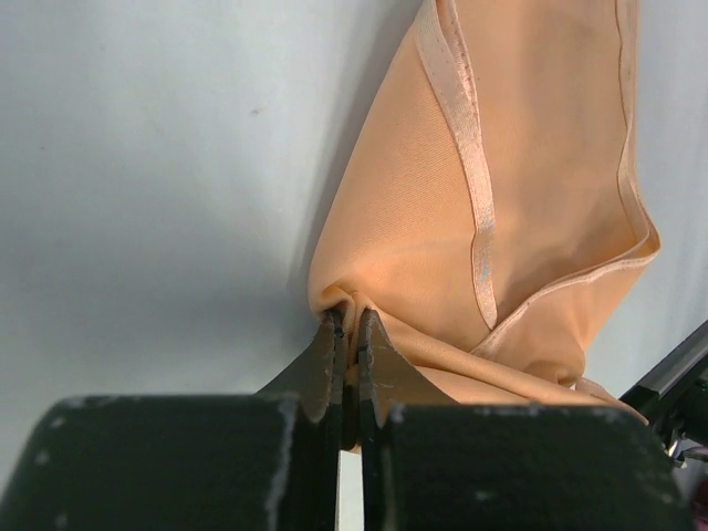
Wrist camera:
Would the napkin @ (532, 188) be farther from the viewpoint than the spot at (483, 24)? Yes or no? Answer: Yes.
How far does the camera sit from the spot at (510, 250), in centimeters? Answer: Estimated at 20.6 centimeters.
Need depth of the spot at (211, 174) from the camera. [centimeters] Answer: I'd say 11.5 centimeters.
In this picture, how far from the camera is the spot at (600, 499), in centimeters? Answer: The depth is 3.0 centimeters.
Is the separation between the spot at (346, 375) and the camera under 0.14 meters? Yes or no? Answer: Yes.
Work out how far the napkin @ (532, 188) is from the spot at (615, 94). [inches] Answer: About 2.9 inches, straight-line.
